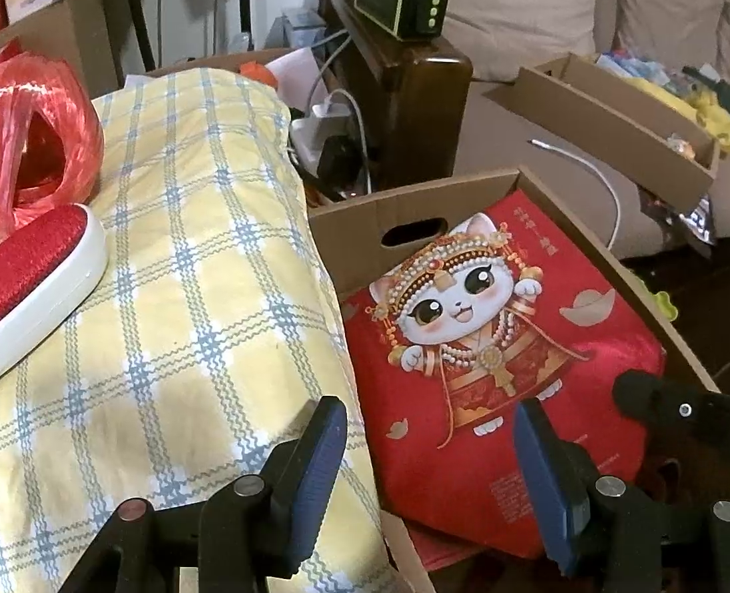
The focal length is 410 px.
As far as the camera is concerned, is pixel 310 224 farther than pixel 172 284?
Yes

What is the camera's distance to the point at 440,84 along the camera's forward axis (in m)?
0.372

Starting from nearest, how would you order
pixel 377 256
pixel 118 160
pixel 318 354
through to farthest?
pixel 318 354 < pixel 118 160 < pixel 377 256

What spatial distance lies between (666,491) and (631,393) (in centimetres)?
10.5

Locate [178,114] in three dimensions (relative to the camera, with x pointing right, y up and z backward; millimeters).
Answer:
(-133, 124, -244)

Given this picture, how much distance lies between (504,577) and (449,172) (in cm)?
42.0

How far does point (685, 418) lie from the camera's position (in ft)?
0.367

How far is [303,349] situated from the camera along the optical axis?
5.62 inches

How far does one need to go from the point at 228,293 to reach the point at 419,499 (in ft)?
0.436

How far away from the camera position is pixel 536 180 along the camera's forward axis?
1.189 feet

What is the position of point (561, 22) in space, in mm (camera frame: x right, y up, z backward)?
(401, 607, -674)

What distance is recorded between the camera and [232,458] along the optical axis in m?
0.115

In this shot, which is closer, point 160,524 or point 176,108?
point 160,524

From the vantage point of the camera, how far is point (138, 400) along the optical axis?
0.409 feet

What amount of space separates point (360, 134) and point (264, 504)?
1.527ft

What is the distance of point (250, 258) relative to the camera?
0.165 metres

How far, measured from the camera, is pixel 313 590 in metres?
0.091

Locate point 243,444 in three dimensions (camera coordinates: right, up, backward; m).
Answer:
(-0.039, -0.045, -0.117)

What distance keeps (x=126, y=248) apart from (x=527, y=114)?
2.159ft

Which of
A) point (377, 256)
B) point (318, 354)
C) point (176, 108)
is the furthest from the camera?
point (377, 256)

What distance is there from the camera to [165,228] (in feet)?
0.574

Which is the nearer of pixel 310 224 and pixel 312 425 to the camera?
pixel 312 425

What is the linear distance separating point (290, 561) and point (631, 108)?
2.897 ft
